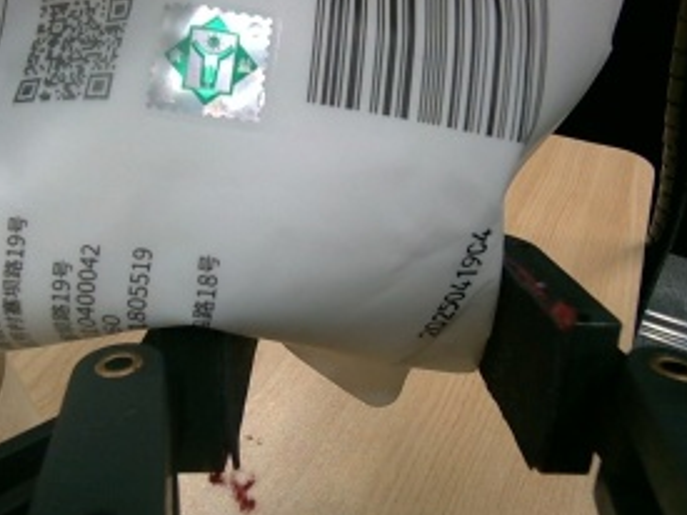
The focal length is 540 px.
Input: Tell me which of the spot at pixel (x=251, y=308) and the spot at pixel (x=625, y=208) sits nearer to the lens.
Output: The nearer one is the spot at pixel (x=251, y=308).
Input: is the spot at pixel (x=410, y=418) more distant from the lens than the spot at pixel (x=111, y=96)
Yes or no?
Output: Yes.
Input: Please determine how far apart the spot at pixel (x=625, y=208) and the spot at pixel (x=410, y=418) are.
Output: I'd say 20.4 centimeters.
Input: Tell me the distance from the viewpoint to the spot at pixel (x=266, y=221).
Output: It's 6.7 centimeters away.
